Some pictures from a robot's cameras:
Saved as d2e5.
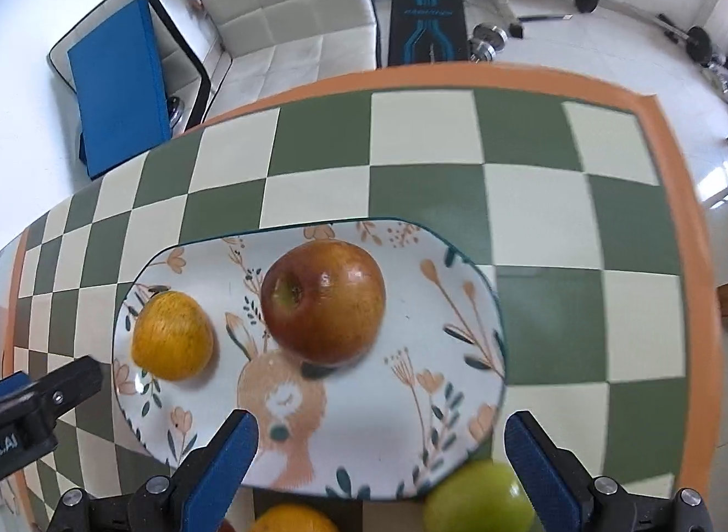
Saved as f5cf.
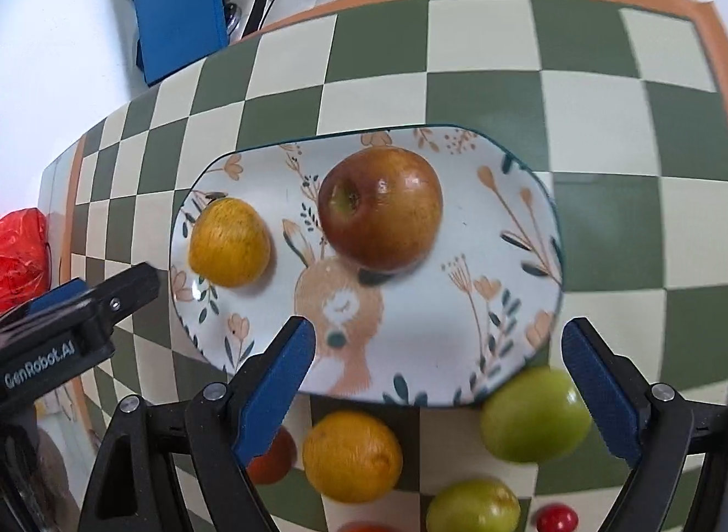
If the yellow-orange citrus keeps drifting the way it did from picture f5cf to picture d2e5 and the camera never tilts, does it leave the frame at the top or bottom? bottom
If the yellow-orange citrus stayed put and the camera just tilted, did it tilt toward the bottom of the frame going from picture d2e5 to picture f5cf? yes
